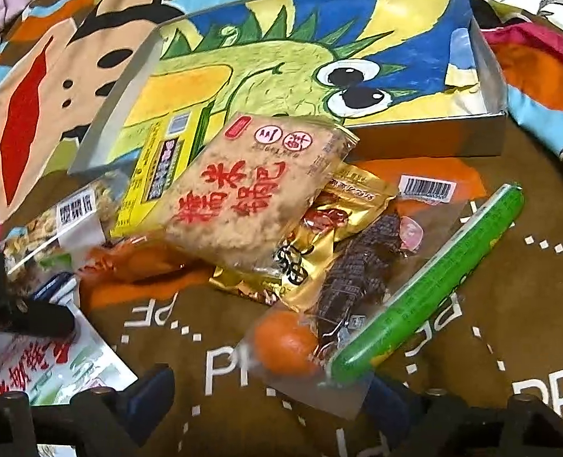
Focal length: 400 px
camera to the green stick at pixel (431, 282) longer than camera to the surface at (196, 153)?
No
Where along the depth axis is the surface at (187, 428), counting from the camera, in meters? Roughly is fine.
0.16 m, roughly.
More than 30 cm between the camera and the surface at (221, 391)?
No
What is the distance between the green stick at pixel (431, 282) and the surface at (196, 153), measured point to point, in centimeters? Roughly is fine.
I get 16 cm.
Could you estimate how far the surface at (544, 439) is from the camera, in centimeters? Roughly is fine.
About 7 cm from the camera.
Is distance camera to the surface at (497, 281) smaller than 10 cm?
No
